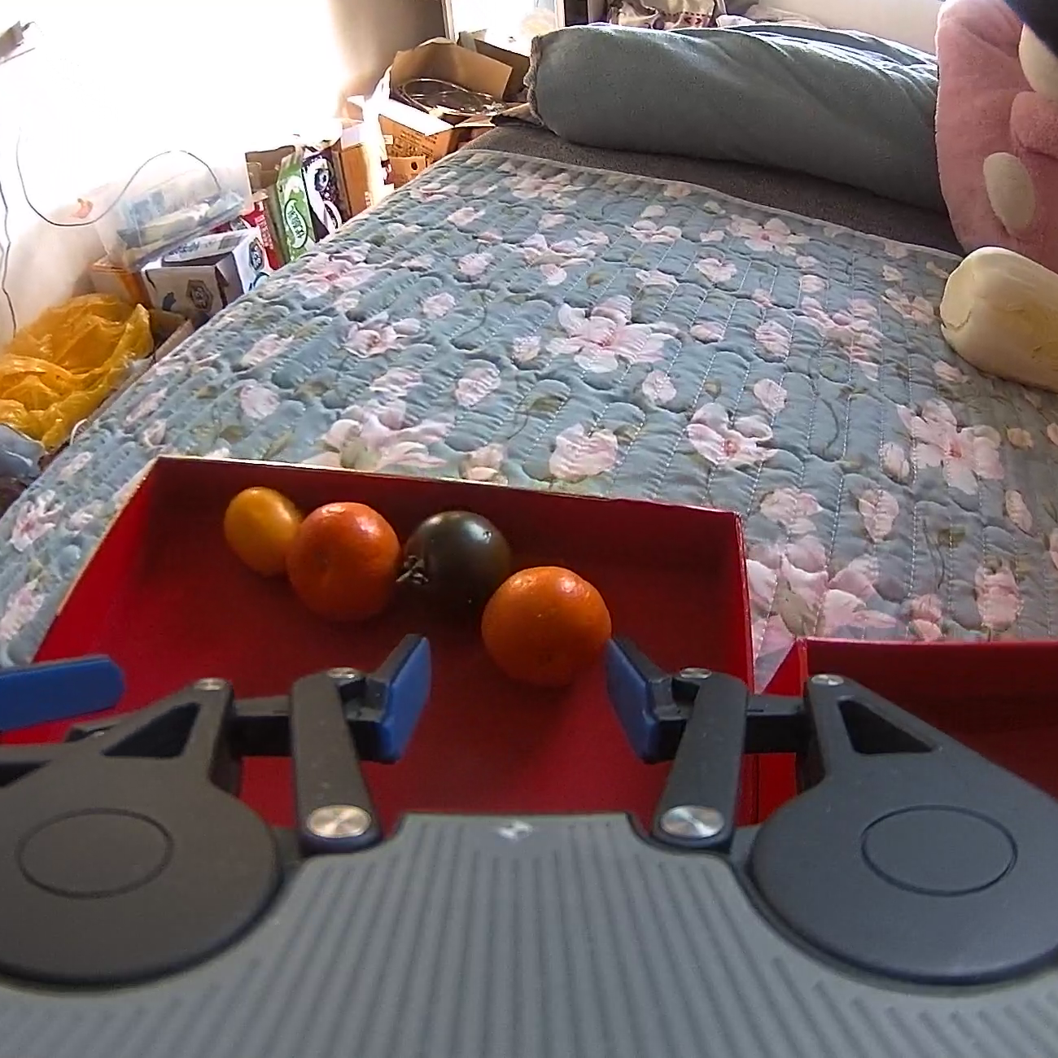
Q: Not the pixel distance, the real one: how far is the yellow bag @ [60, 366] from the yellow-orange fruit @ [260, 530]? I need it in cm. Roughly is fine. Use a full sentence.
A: distance from the yellow bag @ [60, 366] to the yellow-orange fruit @ [260, 530] is roughly 100 cm
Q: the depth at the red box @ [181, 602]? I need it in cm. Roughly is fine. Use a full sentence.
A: The red box @ [181, 602] has a depth from the camera of 22 cm.
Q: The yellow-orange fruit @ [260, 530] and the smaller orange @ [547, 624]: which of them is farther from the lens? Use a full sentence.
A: In terms of distance to the camera, between the yellow-orange fruit @ [260, 530] and the smaller orange @ [547, 624] the larger belongs to the yellow-orange fruit.
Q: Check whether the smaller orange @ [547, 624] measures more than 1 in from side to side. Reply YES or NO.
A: YES
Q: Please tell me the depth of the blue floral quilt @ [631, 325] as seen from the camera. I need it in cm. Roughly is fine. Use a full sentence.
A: The blue floral quilt @ [631, 325] appears at a camera distance of 33 cm.
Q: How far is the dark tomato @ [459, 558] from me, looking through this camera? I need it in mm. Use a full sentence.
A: Relative to the camera, the dark tomato @ [459, 558] sits at a depth of 191 mm.
